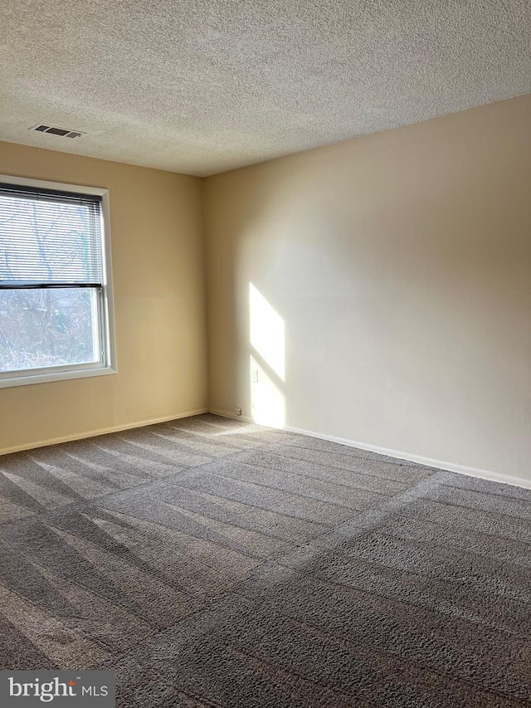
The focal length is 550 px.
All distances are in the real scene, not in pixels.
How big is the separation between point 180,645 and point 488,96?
136 inches

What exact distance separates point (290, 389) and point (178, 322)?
1.39 m

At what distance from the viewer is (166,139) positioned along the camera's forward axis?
4.26 metres

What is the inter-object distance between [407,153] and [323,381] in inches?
75.7

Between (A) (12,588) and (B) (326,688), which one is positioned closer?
(B) (326,688)

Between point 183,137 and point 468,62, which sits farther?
point 183,137

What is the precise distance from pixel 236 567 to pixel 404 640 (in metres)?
0.86

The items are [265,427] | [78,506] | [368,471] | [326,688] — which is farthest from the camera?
[265,427]

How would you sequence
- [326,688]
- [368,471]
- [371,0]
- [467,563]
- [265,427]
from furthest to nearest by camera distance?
[265,427], [368,471], [467,563], [371,0], [326,688]

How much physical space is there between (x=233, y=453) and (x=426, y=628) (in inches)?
96.9

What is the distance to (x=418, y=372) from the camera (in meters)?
4.09

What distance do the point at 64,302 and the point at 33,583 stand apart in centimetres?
279

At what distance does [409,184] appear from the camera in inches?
158

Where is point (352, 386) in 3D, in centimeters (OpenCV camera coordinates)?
(72, 27, 454)

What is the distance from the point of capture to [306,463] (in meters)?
4.16

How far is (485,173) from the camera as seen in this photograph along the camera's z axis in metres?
3.61

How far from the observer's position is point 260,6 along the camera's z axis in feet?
7.51

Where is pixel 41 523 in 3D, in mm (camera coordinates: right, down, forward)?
(-1283, 968, 3146)

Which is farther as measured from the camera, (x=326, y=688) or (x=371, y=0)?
(x=371, y=0)

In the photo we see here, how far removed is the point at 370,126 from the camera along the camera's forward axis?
400cm

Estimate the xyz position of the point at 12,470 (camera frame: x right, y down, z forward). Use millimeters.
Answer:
(-1855, 853, 4039)

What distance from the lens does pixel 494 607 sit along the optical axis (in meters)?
2.29

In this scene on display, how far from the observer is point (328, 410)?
474 centimetres
